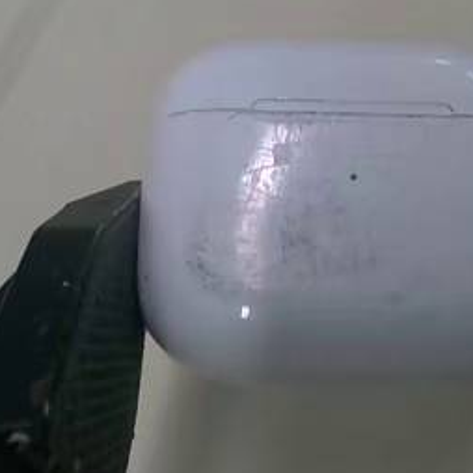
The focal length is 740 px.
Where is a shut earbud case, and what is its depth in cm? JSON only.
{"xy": [352, 226], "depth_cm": 7.7}
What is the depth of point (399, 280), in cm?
7.6
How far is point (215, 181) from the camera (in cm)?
8.2
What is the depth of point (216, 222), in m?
0.080
